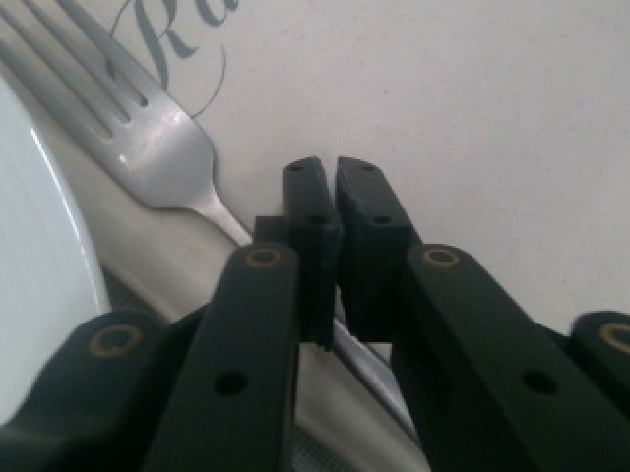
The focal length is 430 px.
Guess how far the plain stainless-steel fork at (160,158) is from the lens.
about 103 millimetres
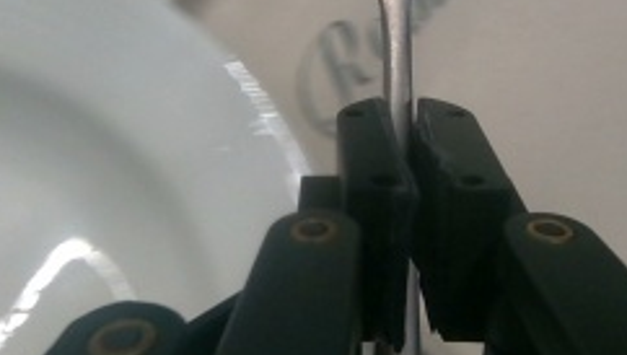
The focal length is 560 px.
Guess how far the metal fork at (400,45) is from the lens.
about 124 millimetres
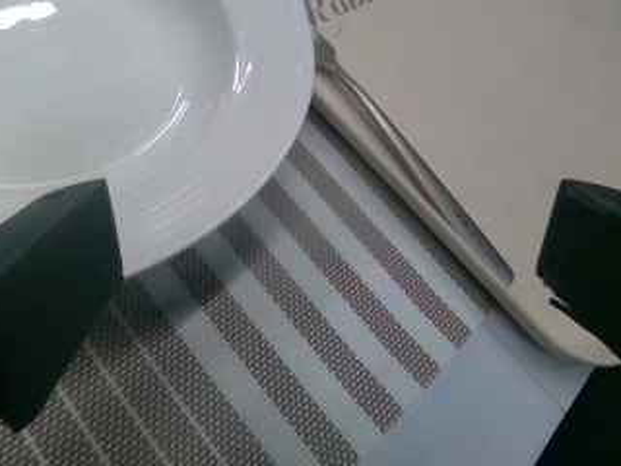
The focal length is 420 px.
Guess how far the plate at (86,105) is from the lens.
about 164 millimetres
